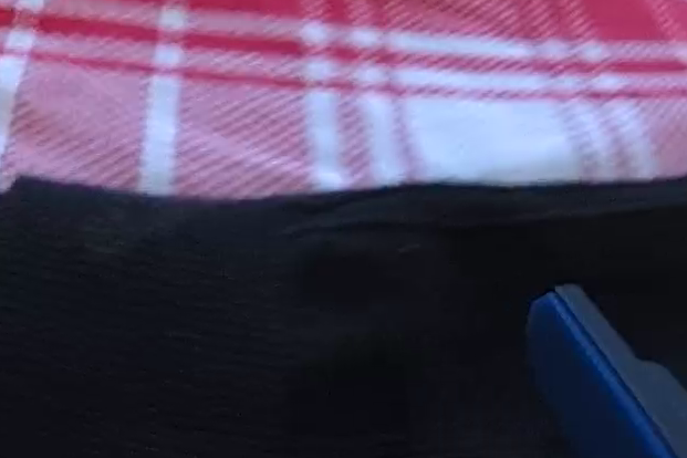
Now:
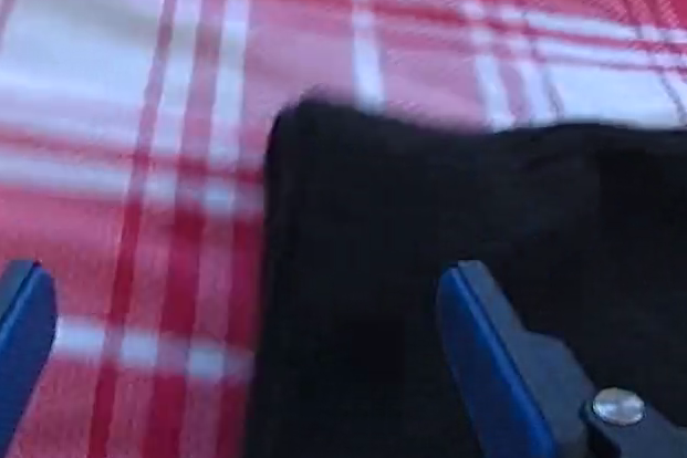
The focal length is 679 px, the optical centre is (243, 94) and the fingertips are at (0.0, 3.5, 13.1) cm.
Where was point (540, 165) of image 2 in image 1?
[318, 255]
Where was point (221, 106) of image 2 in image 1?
out of view
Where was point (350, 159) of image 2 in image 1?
[53, 256]
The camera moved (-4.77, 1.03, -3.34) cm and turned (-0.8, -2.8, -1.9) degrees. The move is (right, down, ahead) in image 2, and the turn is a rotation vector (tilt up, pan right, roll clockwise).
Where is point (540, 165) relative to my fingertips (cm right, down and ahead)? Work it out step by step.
In image 1: (318, 255)
Lens distortion: too large to triangulate
Depth by eye ≈ 14.7 cm
Right of the camera ≈ 6.9 cm
Down from the camera ≈ 1.7 cm
Offset = (right, down, depth) - fingertips = (6.9, 1.7, 14.7) - (0.0, 3.5, 13.1) = (6.9, -1.8, 1.6) cm
Between the fingers? no
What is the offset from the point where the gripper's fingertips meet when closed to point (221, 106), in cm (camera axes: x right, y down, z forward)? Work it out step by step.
In image 1: out of view, so can't triangulate
Depth by eye ≈ 18.0 cm
Right of the camera = (x - centre x) * depth / focal length = (221 - 243) * 18.0 / 679 = -0.6 cm
Down from the camera = (y - centre y) * depth / focal length = (106 - 94) * 18.0 / 679 = 0.3 cm
Offset = (right, down, depth) - fingertips = (-0.6, 0.3, 18.0) - (0.0, 3.5, 13.1) = (-0.6, -3.2, 4.9) cm
Between the fingers? no
